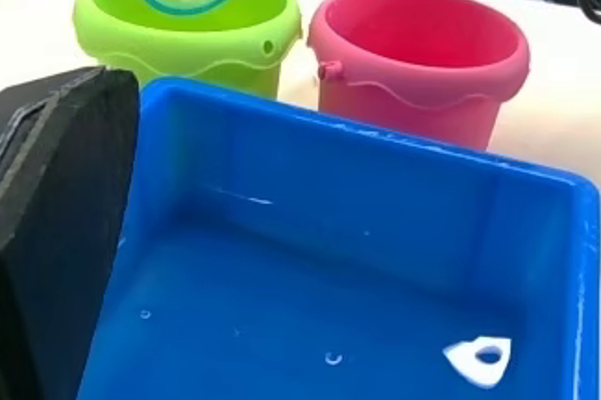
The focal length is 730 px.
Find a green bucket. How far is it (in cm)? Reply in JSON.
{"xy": [232, 47], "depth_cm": 33.7}
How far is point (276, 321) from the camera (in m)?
0.303
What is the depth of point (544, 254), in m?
0.294
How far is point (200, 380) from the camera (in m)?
0.272
